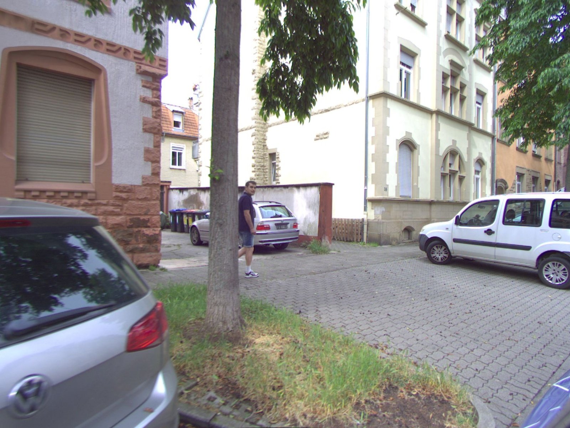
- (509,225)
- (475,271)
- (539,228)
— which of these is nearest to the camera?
(539,228)

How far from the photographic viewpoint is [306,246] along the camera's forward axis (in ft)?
35.3

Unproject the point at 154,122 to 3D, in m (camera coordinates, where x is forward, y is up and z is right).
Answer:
(7.34, 1.84, -2.73)

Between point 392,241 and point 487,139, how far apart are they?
10315mm

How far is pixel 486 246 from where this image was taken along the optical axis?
8.01 meters

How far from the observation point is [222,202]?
3.46 metres

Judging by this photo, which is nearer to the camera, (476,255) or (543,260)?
(543,260)

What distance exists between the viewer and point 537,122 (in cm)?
1536

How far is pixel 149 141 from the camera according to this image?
733 cm

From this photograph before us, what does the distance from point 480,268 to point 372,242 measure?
4760 mm

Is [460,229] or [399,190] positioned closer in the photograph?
[460,229]

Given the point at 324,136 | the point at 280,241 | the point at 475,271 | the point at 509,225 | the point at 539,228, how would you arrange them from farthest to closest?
the point at 324,136 > the point at 280,241 > the point at 475,271 > the point at 509,225 > the point at 539,228

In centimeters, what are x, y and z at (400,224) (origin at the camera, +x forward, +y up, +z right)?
(1350, -38, 440)

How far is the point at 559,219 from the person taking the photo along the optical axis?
7244 millimetres

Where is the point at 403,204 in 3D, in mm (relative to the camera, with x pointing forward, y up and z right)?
(13701, 365, 4557)

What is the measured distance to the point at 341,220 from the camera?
13807mm

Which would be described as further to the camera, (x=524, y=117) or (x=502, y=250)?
(x=524, y=117)

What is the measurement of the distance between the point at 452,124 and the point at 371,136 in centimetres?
522

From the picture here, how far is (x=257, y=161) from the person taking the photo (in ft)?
58.4

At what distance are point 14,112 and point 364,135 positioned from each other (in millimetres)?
10723

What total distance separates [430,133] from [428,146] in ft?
1.90

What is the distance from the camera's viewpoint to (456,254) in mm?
8719

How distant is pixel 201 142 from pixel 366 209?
502 inches
